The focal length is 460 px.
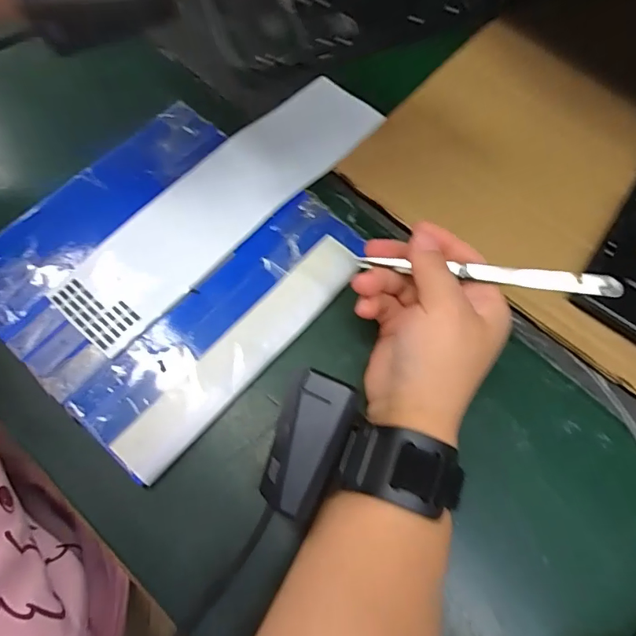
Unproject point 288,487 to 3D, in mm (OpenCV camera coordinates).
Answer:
(-14, 80, 209)

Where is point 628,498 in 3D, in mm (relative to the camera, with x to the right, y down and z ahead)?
(178, 105, 264)

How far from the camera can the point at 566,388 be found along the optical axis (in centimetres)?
29.1

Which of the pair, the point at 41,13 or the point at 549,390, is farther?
the point at 549,390

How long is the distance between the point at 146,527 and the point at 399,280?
20.1 cm

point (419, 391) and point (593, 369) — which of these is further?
point (593, 369)

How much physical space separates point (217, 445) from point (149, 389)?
5.2cm

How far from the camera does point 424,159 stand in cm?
34.8

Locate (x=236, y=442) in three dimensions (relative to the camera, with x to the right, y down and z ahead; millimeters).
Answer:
(-49, 75, 268)

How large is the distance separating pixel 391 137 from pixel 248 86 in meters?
0.148

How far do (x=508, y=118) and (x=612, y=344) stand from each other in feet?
0.623

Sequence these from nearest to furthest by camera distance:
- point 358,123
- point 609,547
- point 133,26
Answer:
point 133,26
point 609,547
point 358,123

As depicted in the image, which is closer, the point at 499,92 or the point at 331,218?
the point at 331,218

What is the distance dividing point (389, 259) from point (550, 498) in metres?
0.167

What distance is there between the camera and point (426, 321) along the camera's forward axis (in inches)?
8.76

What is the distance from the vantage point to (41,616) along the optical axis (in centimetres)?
20.1

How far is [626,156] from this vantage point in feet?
1.186

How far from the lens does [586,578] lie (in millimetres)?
244

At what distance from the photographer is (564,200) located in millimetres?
340

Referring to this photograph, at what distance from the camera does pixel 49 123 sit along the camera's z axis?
1.502 feet

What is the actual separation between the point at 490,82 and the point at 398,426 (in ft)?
0.993

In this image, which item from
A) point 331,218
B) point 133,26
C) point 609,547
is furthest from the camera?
point 331,218

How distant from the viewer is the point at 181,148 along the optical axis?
1.089 ft
